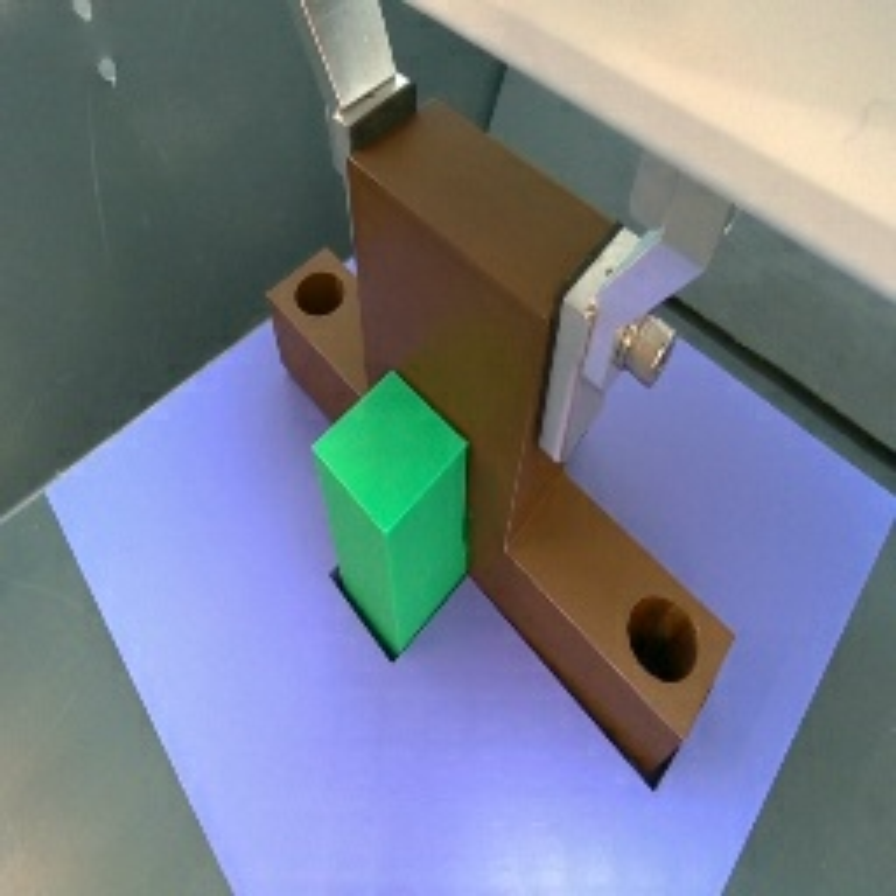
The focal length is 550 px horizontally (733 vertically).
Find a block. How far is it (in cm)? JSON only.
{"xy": [393, 474], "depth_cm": 14.1}
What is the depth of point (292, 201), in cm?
31.8
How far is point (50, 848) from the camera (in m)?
0.195
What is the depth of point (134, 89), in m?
0.250
